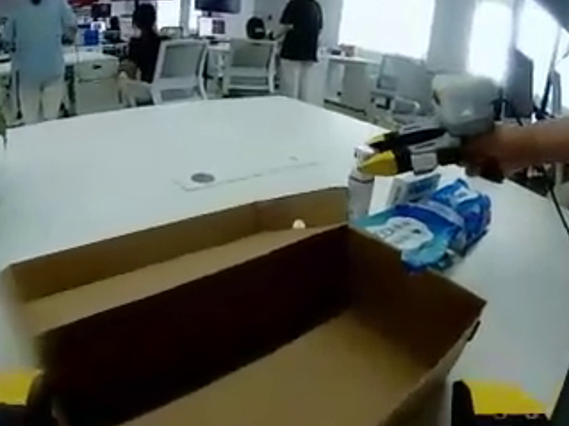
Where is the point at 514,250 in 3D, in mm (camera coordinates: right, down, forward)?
(376, 61, 529)

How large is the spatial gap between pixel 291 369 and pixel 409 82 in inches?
167.14

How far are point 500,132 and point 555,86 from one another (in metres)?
1.703

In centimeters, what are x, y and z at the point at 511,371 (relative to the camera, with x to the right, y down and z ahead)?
(23.2, 15.9, 30.7)

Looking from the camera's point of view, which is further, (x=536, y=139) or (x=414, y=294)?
(x=536, y=139)

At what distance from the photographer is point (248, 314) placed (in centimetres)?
29.7

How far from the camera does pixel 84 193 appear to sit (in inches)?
20.70

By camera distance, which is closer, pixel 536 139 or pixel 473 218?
pixel 536 139

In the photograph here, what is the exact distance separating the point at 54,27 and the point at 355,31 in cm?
400.2

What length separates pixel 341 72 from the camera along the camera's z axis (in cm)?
441.9

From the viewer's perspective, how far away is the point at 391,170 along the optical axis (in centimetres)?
44.8

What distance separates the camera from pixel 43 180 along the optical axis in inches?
21.66

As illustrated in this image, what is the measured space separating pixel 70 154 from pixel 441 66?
453.4cm

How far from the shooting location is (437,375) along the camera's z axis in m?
0.224

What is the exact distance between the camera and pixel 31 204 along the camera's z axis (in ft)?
1.560

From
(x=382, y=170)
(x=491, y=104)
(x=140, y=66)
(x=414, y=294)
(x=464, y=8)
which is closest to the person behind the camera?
(x=414, y=294)

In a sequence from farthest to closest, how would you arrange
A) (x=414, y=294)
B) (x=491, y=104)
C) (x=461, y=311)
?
1. (x=491, y=104)
2. (x=414, y=294)
3. (x=461, y=311)

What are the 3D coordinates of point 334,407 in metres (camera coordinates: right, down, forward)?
(0.041, 0.152, 0.266)

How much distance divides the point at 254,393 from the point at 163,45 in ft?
8.445

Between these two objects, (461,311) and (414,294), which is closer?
(461,311)

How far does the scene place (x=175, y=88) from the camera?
8.543ft

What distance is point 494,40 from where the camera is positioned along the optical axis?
358.2cm

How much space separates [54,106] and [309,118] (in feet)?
7.294
